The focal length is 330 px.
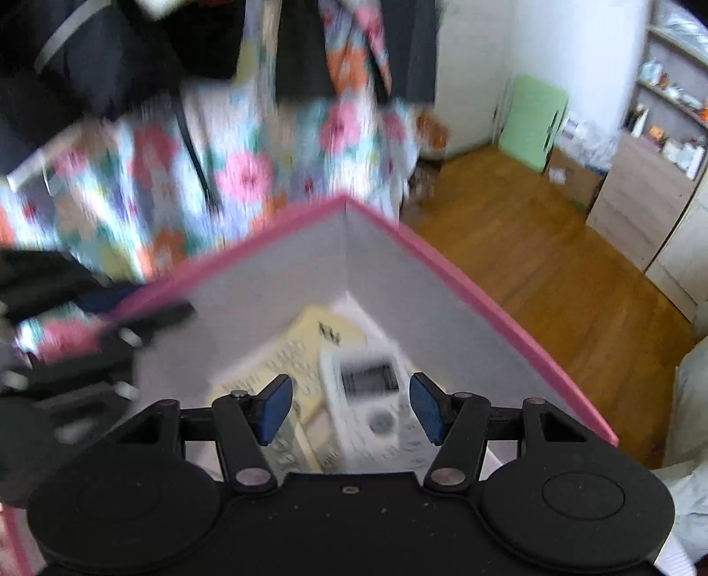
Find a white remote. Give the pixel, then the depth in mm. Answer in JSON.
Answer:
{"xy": [376, 408], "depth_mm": 196}

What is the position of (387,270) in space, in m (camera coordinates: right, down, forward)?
(0.024, -0.023, 0.208)

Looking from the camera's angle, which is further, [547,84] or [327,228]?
[547,84]

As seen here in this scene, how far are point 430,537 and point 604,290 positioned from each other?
5.349ft

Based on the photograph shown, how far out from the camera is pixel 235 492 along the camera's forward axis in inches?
2.06

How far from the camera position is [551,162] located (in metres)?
1.57

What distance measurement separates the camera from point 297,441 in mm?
183

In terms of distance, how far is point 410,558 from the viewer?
0.04m

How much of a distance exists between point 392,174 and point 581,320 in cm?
94.7

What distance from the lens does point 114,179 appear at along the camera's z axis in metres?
0.58

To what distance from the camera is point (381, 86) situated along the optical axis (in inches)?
32.22

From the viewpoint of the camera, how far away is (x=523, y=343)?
5.32 inches

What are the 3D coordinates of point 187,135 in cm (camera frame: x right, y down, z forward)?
(-36.5, -38.8, 60.6)

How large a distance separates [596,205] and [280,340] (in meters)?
1.85

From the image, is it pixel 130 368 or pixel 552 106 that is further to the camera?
pixel 552 106

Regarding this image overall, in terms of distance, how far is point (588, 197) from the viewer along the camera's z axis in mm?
1432

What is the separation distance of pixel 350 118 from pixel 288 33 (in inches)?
13.02

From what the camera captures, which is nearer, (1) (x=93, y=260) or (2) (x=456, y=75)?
(1) (x=93, y=260)
